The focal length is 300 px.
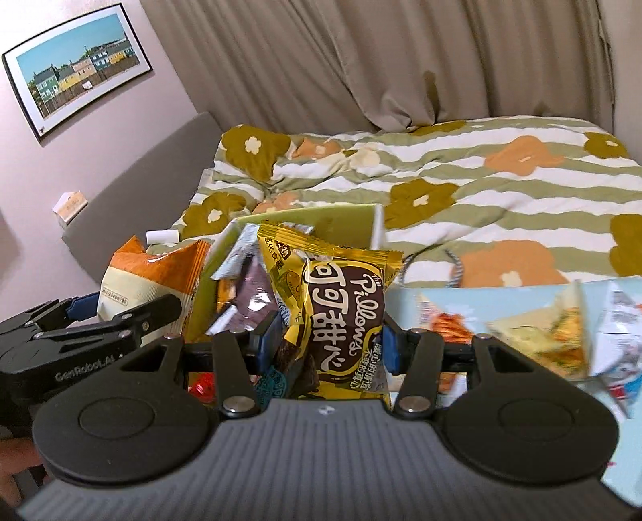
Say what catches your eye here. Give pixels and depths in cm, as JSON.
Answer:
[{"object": "blue cloth", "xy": [502, 297], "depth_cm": 34.5}, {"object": "box", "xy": [321, 219], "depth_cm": 43.2}, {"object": "yellow pack", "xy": [337, 317], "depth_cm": 12.0}]

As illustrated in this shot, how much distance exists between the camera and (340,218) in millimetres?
421

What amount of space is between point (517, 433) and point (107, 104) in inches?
64.48

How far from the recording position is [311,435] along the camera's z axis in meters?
0.048

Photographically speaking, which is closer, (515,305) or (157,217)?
(515,305)

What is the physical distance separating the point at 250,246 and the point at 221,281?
0.074 metres

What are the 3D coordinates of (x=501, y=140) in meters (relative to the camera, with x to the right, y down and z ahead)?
(0.623, -0.381, 0.874)

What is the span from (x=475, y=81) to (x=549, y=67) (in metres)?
0.375

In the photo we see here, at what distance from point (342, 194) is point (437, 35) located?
0.807 metres

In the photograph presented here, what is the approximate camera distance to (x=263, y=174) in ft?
3.996

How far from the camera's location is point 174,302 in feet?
0.590

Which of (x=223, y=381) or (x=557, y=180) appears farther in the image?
(x=557, y=180)

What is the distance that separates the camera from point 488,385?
5.8cm

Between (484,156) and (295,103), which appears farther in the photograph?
(295,103)

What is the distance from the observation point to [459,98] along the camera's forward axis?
1114 millimetres

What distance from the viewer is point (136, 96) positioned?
46.09 inches

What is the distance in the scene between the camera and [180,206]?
4.288 ft

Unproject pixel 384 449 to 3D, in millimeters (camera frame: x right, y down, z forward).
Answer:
(11, 36, 44)
